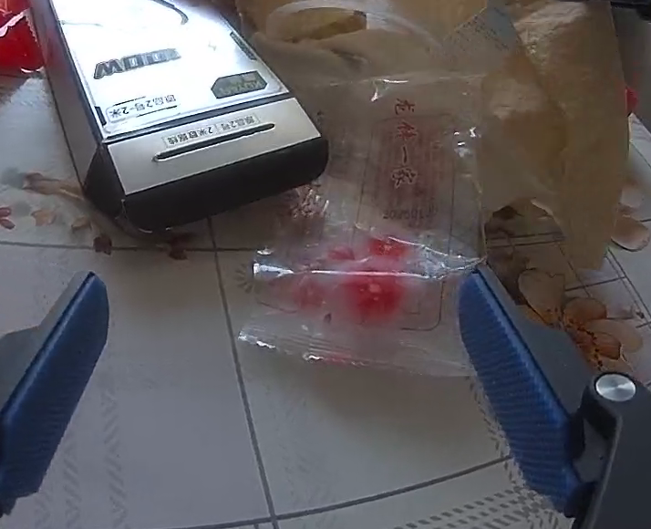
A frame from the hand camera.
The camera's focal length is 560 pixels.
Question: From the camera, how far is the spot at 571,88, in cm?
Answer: 21 cm.

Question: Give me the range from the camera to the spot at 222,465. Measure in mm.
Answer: Maybe 155 mm.

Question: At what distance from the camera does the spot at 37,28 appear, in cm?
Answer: 24 cm, roughly.

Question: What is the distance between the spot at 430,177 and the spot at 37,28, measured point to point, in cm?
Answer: Roughly 20 cm.

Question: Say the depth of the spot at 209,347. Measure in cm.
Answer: Around 18 cm.

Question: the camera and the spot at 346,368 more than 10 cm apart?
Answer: yes

